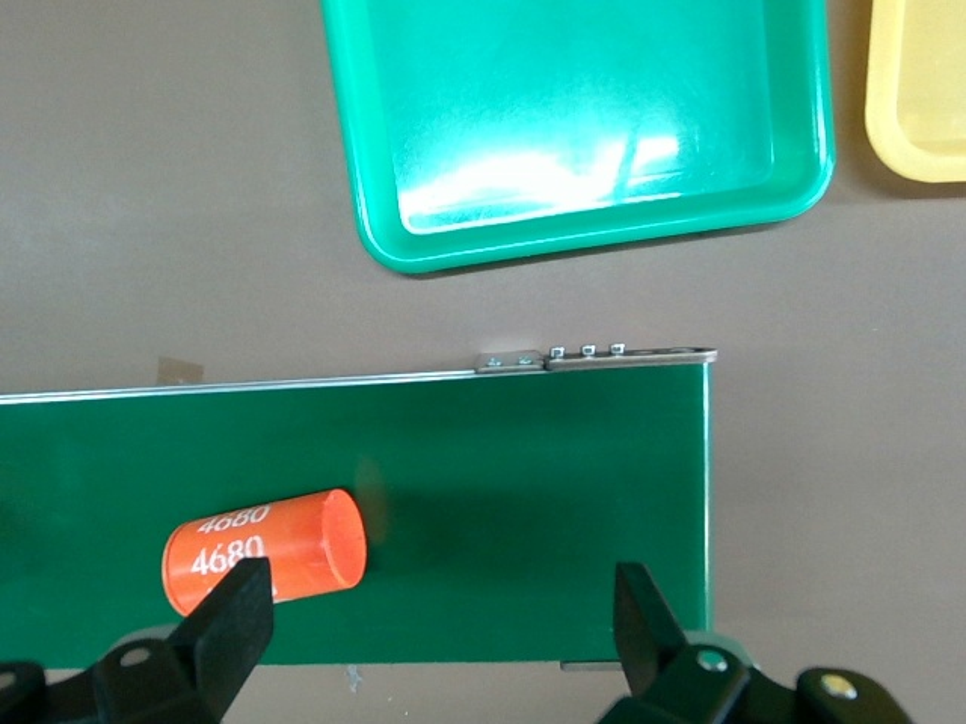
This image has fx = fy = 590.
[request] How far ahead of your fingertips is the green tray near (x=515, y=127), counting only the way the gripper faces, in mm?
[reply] 185mm forward.
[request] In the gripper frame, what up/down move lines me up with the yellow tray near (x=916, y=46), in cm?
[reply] Move 21.0cm up.
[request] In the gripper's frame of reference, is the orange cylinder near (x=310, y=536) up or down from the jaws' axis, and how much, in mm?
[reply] Move the gripper 28mm down.
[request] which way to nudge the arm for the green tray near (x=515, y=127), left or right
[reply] That's right.
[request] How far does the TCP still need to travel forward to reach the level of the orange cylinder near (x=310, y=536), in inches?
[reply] 3.7in from the fingertips.
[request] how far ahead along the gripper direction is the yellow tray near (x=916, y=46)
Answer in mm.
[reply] 165mm or so.
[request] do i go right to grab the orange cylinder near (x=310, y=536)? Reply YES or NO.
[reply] NO
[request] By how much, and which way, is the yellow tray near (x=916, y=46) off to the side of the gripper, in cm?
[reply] Maybe 23.9cm right.
